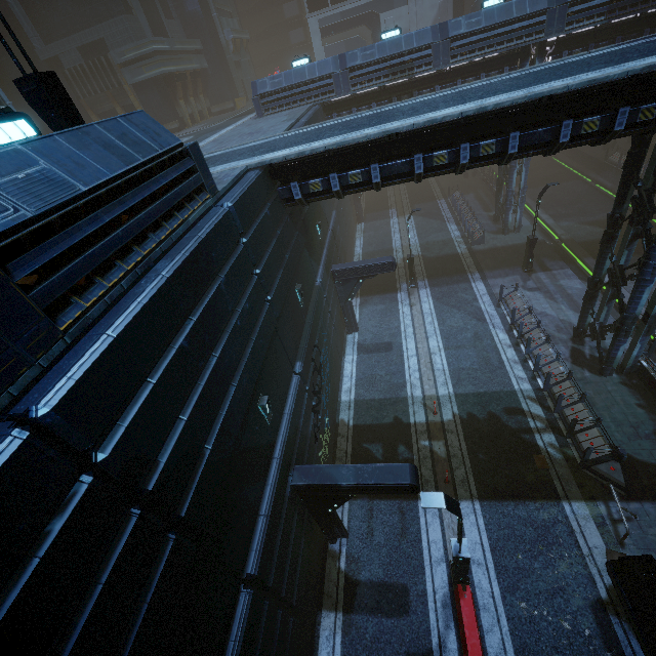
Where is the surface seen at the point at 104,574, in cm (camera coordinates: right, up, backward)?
(-266, -293, -389)

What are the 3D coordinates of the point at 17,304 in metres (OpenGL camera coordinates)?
(-3.49, 0.26, -3.69)

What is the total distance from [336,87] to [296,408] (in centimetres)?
2067

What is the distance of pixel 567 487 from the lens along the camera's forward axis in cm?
1214

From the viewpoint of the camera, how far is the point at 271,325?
9.48 m

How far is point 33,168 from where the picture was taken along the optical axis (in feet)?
14.5

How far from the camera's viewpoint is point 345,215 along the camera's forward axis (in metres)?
27.2

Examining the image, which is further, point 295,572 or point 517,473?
point 517,473

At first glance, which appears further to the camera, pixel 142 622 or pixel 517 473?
pixel 517 473

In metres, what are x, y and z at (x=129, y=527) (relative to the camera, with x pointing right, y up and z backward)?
(-2.59, -2.60, -4.28)

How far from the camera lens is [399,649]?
9953 millimetres

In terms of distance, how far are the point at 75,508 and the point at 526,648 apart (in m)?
12.5

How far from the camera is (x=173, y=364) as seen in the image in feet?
17.7

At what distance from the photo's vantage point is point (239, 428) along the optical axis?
7.16 metres

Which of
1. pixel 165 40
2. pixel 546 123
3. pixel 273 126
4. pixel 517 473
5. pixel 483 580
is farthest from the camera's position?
pixel 165 40

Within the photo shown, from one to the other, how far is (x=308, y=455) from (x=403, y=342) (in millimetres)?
10648

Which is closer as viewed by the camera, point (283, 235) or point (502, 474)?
point (283, 235)

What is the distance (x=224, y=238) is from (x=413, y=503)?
11974 millimetres

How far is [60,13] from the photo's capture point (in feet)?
88.1

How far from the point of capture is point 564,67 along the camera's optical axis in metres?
10.2

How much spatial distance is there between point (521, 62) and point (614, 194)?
1702cm

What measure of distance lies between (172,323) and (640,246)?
101 feet

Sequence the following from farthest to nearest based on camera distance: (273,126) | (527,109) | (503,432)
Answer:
(273,126) > (503,432) > (527,109)
